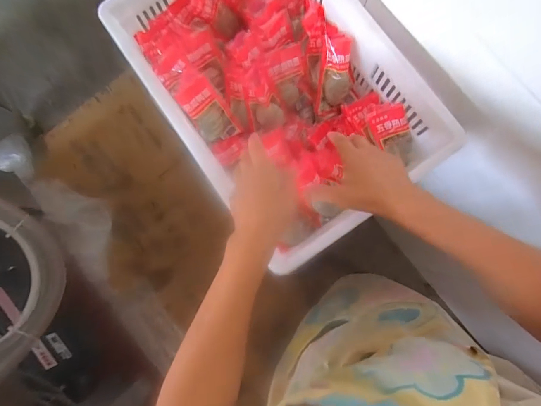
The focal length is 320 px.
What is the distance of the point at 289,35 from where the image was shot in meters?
0.541

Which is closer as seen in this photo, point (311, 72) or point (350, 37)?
point (350, 37)

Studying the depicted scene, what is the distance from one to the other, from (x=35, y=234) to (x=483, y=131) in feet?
2.695

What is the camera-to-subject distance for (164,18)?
523 millimetres

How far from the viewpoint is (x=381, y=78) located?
49.2 cm

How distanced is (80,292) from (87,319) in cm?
10.1

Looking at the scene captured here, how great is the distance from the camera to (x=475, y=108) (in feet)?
1.513

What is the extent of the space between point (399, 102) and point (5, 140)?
1405mm

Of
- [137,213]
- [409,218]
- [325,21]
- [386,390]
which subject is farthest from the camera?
[137,213]

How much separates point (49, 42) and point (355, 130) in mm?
1393

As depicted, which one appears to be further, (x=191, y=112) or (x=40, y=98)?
(x=40, y=98)

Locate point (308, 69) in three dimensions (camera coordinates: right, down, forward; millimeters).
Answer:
(66, -232, 559)

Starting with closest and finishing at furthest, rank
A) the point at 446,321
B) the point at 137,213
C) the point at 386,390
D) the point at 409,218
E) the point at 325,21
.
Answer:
the point at 386,390 → the point at 409,218 → the point at 446,321 → the point at 325,21 → the point at 137,213

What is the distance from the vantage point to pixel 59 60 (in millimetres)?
1317

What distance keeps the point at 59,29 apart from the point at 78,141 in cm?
46.5

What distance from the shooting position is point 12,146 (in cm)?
122.5

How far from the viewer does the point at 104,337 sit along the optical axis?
1.162m

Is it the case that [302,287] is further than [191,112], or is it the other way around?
[302,287]

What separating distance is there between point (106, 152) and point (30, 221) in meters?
0.718

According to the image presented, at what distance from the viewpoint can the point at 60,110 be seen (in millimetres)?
1264

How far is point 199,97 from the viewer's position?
49.7 cm

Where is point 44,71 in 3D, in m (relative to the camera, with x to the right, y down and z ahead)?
(-0.924, -0.538, 1.312)

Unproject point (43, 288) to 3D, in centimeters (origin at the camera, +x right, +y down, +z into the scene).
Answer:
(-44.6, 16.8, 63.0)
